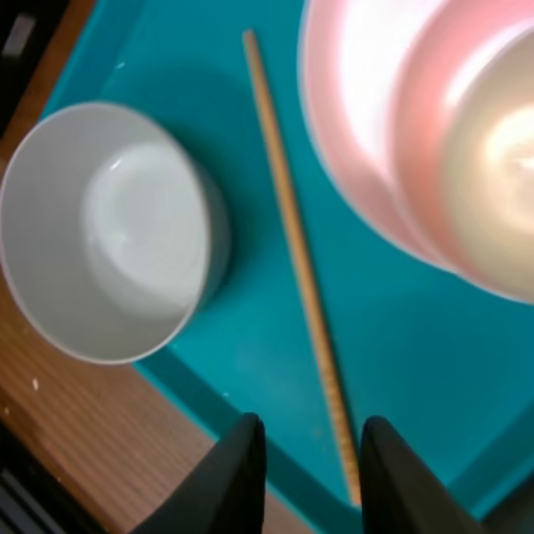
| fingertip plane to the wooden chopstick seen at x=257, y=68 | 0.183 m |
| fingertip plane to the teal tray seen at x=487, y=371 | 0.110 m |
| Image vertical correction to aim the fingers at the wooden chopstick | up |
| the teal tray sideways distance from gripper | 0.081 m right |
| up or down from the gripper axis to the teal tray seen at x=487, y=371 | down |
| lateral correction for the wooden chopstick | 0.027 m left |
